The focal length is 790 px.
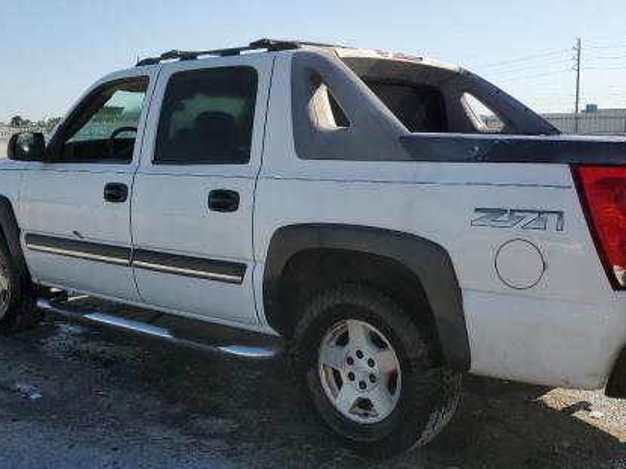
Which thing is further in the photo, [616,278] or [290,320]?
[290,320]

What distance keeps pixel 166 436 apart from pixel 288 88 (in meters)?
1.96

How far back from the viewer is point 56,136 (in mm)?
5560

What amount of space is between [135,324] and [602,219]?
2994 millimetres

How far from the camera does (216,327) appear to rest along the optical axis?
5555mm

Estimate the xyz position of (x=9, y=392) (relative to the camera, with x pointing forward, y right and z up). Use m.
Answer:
(4.98, -1.87, -0.98)

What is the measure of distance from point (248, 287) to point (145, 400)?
3.65 feet

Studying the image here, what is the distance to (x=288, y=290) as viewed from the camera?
167 inches

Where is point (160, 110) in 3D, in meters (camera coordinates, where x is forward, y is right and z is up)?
(4.89, -0.92, 0.75)

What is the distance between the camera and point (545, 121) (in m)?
5.21

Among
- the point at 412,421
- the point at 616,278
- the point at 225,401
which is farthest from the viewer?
the point at 225,401

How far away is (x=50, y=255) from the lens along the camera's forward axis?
5578 millimetres

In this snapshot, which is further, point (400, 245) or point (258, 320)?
point (258, 320)

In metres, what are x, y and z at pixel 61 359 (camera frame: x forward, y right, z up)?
(5.66, -1.77, -0.88)

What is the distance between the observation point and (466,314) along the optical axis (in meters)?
3.40

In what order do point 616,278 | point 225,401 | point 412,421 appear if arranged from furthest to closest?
point 225,401
point 412,421
point 616,278

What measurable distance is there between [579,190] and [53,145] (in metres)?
3.81

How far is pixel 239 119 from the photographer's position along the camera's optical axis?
442 centimetres

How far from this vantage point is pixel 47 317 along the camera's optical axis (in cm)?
683

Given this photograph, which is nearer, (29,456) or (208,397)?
(29,456)

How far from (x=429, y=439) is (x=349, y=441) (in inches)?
16.5

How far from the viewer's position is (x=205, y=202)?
4408 mm

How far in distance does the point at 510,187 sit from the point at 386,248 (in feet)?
2.17
